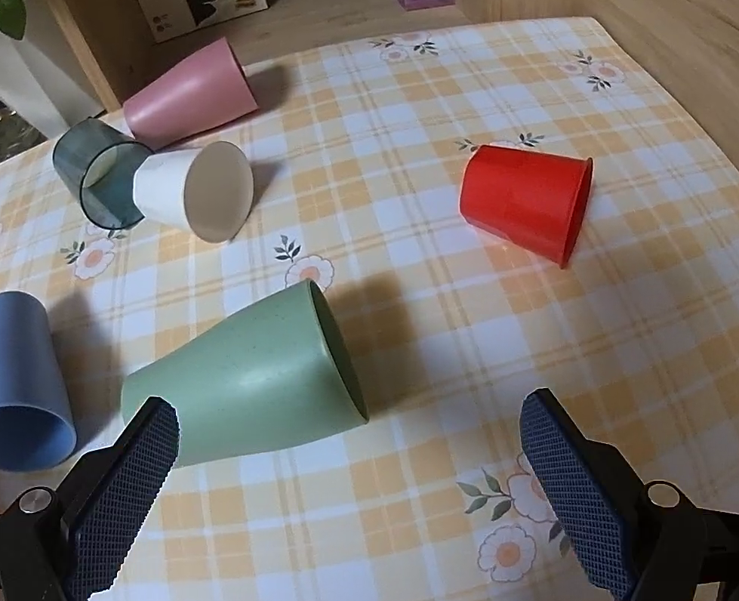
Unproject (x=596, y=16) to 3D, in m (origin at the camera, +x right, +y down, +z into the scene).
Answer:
(0.262, -0.314, 0.409)

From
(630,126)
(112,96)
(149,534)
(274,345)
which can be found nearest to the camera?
(274,345)

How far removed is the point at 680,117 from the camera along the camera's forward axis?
32.5 centimetres

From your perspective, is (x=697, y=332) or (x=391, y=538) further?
(x=697, y=332)

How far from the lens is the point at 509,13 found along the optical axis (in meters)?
0.42

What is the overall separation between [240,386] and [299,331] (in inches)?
1.30

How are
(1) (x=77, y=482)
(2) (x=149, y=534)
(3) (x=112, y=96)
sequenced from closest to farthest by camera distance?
(1) (x=77, y=482) < (2) (x=149, y=534) < (3) (x=112, y=96)

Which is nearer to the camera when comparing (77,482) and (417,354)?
(77,482)

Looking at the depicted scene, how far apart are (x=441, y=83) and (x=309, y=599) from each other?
38.7 centimetres

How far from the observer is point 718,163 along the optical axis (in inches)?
11.60

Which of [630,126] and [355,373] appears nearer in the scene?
[355,373]

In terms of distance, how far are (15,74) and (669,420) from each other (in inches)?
24.69

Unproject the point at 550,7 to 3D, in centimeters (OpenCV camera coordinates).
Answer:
(20.8, -32.2, 41.8)

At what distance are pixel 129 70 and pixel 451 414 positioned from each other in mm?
502

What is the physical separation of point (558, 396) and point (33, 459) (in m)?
0.31

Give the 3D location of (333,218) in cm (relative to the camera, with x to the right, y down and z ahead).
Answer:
(-2.3, -5.3, 30.0)

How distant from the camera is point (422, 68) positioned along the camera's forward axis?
38.4 centimetres

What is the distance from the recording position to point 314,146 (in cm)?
34.0

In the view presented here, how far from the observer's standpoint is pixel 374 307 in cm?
26.2

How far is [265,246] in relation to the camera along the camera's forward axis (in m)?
0.29

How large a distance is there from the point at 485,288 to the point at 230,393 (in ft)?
0.50

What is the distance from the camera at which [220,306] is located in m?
0.28

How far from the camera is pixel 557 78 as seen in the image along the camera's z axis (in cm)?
36.1
